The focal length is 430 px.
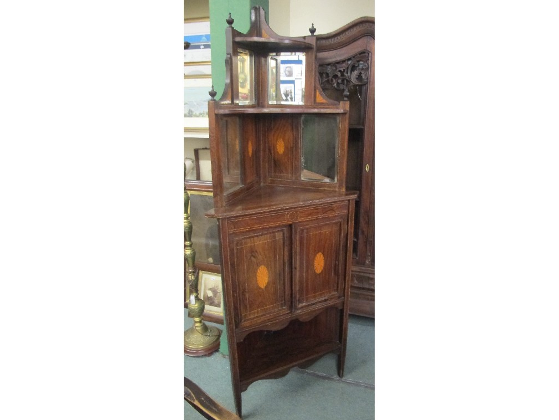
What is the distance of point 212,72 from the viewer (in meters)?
2.08

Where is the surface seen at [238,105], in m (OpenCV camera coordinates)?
(-0.18, -0.45, 1.87)

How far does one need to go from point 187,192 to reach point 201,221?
11.5 inches

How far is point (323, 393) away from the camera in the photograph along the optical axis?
2099 millimetres

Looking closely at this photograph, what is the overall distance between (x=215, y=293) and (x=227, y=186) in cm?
114

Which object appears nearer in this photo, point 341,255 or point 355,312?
point 341,255

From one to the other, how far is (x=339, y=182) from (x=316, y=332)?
2.79ft

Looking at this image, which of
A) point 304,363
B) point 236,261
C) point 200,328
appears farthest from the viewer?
point 200,328

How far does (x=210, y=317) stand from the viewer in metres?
2.77

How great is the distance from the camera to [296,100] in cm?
205

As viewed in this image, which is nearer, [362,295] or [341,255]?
[341,255]

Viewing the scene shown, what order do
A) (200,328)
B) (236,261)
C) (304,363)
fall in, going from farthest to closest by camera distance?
1. (200,328)
2. (304,363)
3. (236,261)

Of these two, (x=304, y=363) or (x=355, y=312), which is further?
(x=355, y=312)

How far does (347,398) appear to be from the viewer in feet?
6.73

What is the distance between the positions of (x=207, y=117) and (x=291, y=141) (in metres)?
0.98

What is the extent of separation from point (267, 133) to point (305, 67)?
371 millimetres

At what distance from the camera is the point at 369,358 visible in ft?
7.79

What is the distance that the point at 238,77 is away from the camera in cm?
188

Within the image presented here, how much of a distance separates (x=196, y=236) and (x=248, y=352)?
968mm

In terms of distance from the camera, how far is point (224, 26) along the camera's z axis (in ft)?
6.63

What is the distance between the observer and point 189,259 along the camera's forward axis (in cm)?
246

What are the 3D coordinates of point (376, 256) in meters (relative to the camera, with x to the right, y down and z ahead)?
(0.09, 0.04, 0.40)

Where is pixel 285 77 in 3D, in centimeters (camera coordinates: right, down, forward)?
(3, -63, 204)
